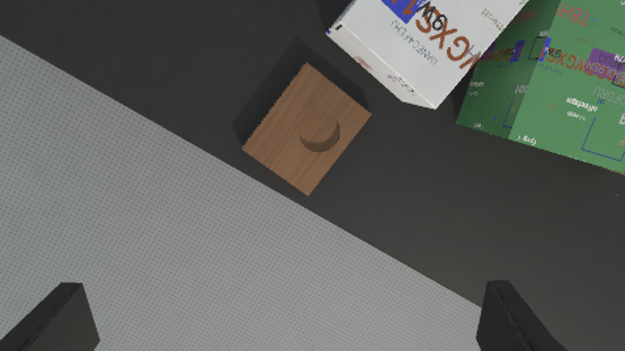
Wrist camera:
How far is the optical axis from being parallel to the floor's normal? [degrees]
approximately 15 degrees
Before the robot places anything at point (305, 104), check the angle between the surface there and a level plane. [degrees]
approximately 1 degree
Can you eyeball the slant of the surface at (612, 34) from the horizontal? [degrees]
approximately 0 degrees
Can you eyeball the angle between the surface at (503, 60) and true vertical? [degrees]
approximately 0 degrees
